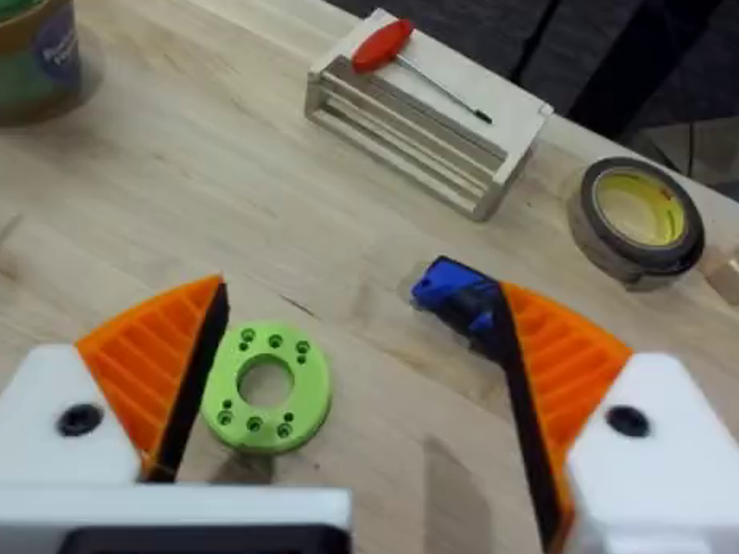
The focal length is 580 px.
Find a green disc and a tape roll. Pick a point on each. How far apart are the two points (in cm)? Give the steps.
Green disc: pixel (263, 430), depth ≈ 36.5 cm
Tape roll: pixel (631, 210), depth ≈ 52.2 cm
Offset across the image ≈ 34.5 cm
Depth offset = 52.2 - 36.5 = 15.7 cm
Straight-line distance = sqrt(offset across the image^2 + depth offset^2) = sqrt(34.5^2 + 15.7^2) = 37.9 cm
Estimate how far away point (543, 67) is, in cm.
196.8
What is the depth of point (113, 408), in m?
0.154
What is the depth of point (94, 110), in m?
0.491
